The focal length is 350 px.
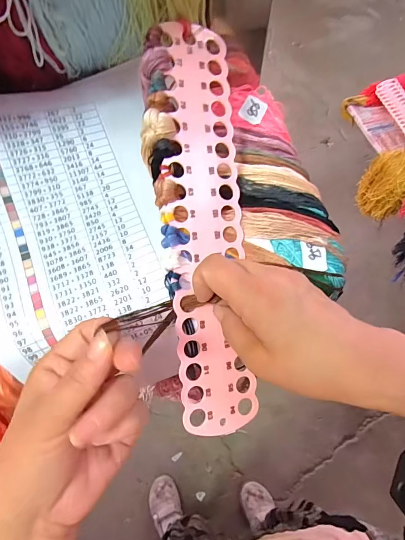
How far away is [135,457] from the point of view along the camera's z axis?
110.0 centimetres

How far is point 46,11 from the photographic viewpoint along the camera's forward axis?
0.739 feet

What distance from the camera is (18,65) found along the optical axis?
0.264m

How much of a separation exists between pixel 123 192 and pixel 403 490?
0.895 feet

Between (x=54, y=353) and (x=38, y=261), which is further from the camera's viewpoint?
(x=38, y=261)

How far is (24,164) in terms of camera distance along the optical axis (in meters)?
0.282

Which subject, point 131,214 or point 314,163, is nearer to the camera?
point 131,214

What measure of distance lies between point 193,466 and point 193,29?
3.801 feet

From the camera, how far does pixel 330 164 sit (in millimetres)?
1646

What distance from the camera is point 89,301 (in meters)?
0.251

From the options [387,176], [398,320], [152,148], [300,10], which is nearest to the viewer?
[152,148]

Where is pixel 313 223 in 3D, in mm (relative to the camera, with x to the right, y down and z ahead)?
(83, -35, 263)

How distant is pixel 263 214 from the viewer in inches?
10.39

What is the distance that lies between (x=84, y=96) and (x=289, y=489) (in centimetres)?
120.3

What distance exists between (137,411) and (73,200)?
0.576 feet

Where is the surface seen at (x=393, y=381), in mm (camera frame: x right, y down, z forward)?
(96, 56, 177)

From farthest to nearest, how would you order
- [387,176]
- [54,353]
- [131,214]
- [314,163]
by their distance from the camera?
[314,163]
[387,176]
[131,214]
[54,353]

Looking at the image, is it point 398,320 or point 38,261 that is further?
point 398,320

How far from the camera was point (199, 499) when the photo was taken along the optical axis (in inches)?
42.27

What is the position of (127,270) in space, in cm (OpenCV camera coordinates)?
(-5.5, 0.0, 25.8)

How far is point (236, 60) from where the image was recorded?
1.127 ft

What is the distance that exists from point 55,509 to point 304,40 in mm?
2150

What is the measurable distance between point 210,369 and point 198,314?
1.56 inches
